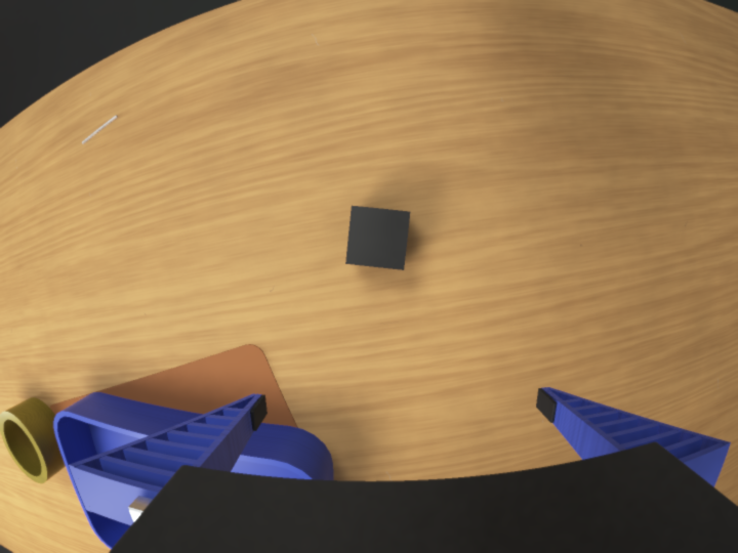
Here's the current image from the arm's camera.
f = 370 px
The extra depth of the surface at (26, 455) over the cube at pixel (377, 238) is 5.7 cm.
The cube at pixel (377, 238) lies at a distance from the surface at (449, 203) of about 6.7 cm.
The 3D distance between the surface at (26, 455) and the surface at (95, 70) comes to 45.9 cm.
